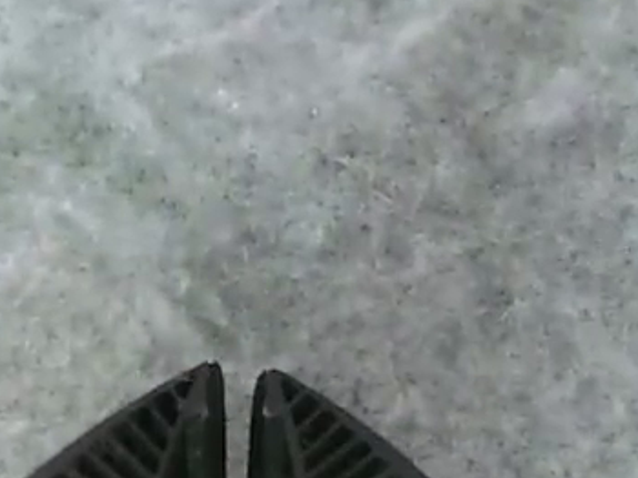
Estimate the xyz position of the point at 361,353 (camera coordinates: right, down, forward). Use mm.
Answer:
(7, 19, 139)

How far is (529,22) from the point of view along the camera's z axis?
14.6 cm

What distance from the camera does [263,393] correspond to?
0.397 ft

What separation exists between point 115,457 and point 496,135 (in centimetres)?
8.3

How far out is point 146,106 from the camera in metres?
0.134

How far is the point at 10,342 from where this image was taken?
5.07 inches

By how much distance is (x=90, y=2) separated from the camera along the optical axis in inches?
5.25

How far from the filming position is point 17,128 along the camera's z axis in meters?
0.130

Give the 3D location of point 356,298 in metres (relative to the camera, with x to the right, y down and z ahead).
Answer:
(0.006, 0.010, 0.139)

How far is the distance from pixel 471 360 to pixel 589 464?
0.090 feet

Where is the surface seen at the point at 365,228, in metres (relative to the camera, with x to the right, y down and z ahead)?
(0.008, -0.002, 0.140)

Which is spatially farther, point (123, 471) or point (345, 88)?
point (345, 88)

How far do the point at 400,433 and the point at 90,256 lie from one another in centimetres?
5.9

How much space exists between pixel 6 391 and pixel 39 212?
1.14 inches

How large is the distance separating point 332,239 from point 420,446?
0.038m

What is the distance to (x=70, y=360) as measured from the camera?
130 mm

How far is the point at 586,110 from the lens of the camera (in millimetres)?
148

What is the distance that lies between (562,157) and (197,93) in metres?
0.063

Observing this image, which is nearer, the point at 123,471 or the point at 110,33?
the point at 123,471

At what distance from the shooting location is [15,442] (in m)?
0.128

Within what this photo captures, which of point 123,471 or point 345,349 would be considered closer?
point 123,471
